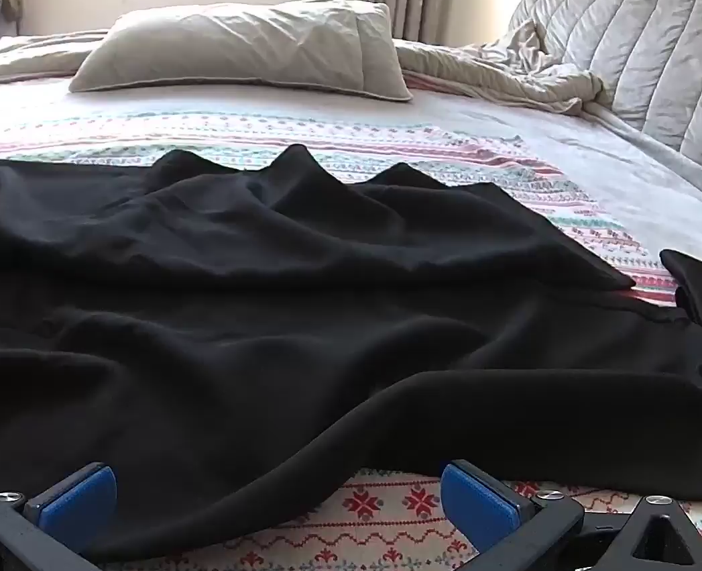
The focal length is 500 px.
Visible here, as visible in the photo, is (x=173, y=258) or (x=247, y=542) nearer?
(x=247, y=542)

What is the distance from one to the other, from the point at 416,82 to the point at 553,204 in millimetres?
657

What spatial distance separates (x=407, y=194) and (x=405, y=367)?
22.8 centimetres

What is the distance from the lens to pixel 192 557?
6.53 inches

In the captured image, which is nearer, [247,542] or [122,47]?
[247,542]

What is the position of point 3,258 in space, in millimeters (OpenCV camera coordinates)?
(-230, -25, 274)

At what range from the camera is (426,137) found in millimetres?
712

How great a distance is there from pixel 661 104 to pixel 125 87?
1187 mm

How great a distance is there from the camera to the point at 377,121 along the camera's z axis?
763 millimetres

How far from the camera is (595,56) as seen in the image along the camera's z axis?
119.3 centimetres

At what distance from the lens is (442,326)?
0.293 metres

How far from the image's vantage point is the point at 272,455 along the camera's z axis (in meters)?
0.206

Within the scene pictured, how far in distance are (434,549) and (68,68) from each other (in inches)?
47.04

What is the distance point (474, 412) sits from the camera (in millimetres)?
227

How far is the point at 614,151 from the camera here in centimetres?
94.1

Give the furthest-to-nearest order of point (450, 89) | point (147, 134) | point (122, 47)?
point (450, 89)
point (122, 47)
point (147, 134)

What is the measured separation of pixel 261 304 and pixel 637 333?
11.31 inches

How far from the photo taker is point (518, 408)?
234mm

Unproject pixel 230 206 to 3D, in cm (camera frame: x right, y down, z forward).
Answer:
(-9.3, -6.3, 38.3)

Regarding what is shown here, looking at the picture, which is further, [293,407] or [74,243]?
[74,243]

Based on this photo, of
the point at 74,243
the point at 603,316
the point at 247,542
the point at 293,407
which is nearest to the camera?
the point at 247,542

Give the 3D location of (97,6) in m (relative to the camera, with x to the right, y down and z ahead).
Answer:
(-1.157, -1.408, 1.916)

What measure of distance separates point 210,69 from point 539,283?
0.747 m
